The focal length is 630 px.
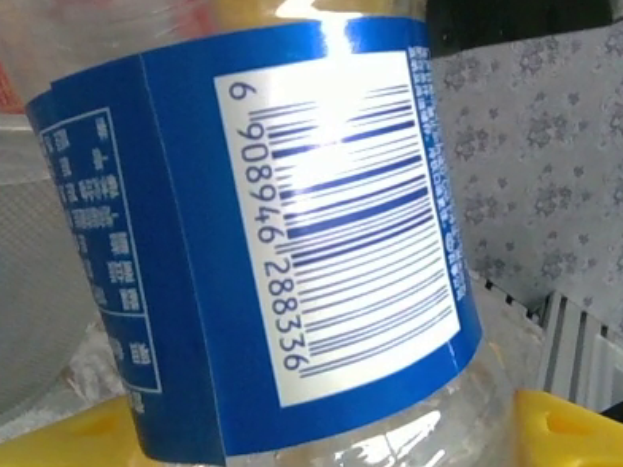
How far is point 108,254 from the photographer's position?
6.6cm

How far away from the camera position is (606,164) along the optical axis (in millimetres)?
676

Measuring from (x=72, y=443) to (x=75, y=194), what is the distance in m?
0.031

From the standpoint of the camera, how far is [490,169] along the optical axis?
740 millimetres

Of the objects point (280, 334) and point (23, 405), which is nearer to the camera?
point (280, 334)

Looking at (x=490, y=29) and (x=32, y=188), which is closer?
(x=490, y=29)

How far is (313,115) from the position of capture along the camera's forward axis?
61 millimetres

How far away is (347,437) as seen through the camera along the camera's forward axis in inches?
2.52

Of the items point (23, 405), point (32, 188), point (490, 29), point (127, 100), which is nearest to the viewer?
point (127, 100)

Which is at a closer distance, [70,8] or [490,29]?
[70,8]

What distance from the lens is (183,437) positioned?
0.216 feet

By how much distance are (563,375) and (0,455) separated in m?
0.691

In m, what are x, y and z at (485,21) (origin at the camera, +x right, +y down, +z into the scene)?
(0.051, -0.062, 0.178)

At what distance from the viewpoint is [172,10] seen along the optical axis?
0.198 feet

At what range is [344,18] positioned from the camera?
63 mm

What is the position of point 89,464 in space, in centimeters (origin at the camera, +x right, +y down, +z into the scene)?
(-2.5, 2.6, 7.2)

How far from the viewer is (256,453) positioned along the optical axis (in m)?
0.063

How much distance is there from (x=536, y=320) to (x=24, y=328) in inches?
23.39

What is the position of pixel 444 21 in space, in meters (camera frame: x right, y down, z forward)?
(0.041, -0.065, 0.187)

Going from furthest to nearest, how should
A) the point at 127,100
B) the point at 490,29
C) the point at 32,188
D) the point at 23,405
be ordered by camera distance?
the point at 23,405 → the point at 32,188 → the point at 490,29 → the point at 127,100

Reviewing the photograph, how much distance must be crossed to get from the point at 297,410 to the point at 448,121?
27.82 inches
